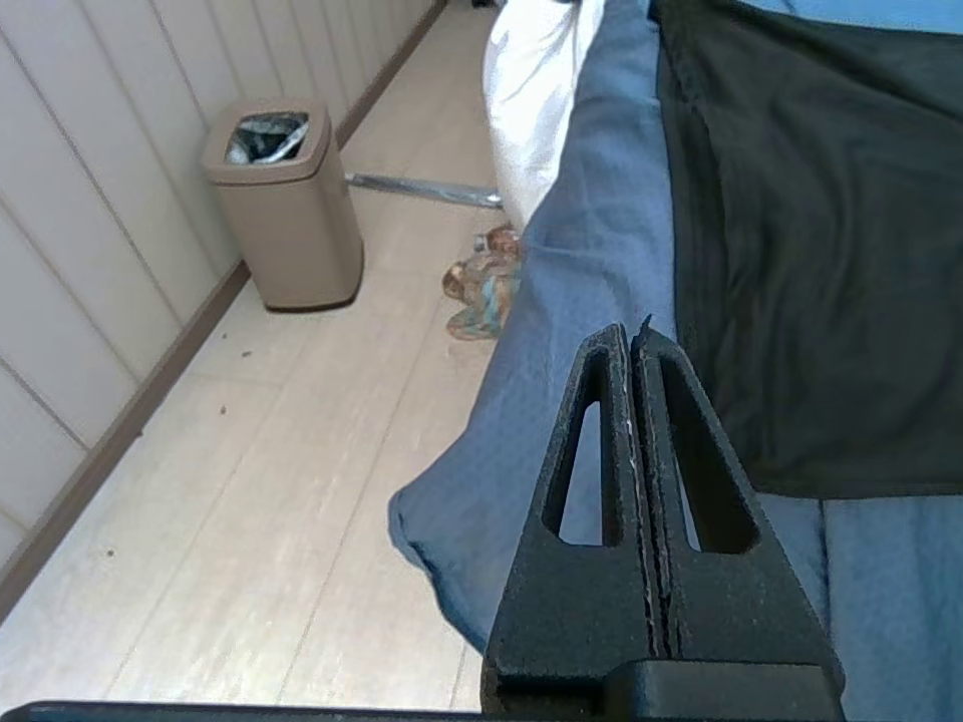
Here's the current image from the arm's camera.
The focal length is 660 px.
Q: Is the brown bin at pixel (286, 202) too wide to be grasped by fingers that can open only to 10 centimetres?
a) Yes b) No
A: a
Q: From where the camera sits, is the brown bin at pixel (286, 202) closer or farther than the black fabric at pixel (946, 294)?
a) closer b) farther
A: b
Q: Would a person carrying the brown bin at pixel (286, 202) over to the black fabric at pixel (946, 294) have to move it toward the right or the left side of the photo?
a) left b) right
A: b
